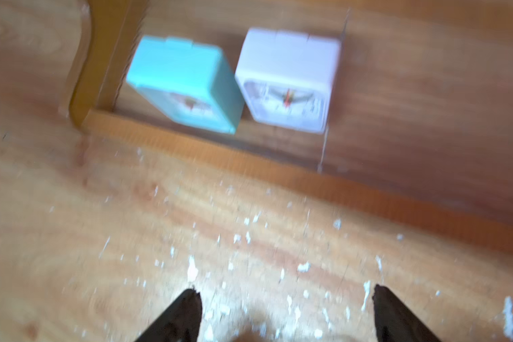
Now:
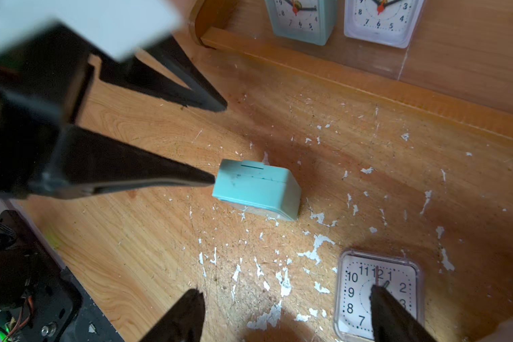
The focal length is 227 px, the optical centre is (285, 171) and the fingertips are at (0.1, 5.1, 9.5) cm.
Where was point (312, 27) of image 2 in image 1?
[214, 118]
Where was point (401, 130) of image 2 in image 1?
[332, 217]
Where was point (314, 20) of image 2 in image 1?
[213, 114]
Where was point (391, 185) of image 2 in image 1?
[329, 281]
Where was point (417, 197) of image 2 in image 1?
[356, 291]
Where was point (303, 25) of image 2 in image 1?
[203, 115]
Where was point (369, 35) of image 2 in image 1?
[281, 121]
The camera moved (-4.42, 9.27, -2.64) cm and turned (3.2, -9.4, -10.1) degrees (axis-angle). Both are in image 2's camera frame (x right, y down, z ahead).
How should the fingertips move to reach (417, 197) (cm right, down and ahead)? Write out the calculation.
In image 1: (356, 291)
Lens distortion: small
Without the rotation = (356, 291) rotated by (-3.2, 9.4, 10.1) degrees = (376, 331)
Parallax in y = 331 - 197 = 134 px
Pixels from centre = 331 - 171 = 160 px
Depth = (focal length * move down - pixels from centre * move ahead) / parallax = (227 * 9.27 - 160 * (-2.64)) / 134 = (2104.29 - (-422.4)) / 134 = 2526.69 / 134 = 18.9 cm
Right of the camera ≈ 11.1 cm
Down from the camera ≈ 2.0 cm
From the fingertips = (right, down, depth) - fingertips = (11.1, 2.0, 18.9) - (0.1, 5.1, 9.5) = (11.0, -3.1, 9.4) cm
Would closing now pinch that exact spot? no
